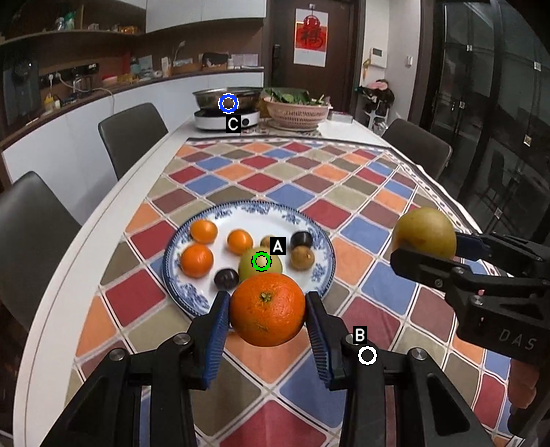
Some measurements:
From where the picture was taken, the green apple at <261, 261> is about 0.23 m away.
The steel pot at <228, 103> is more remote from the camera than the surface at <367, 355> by 0.62 m.
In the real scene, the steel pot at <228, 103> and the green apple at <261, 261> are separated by 0.66 m, point to point.
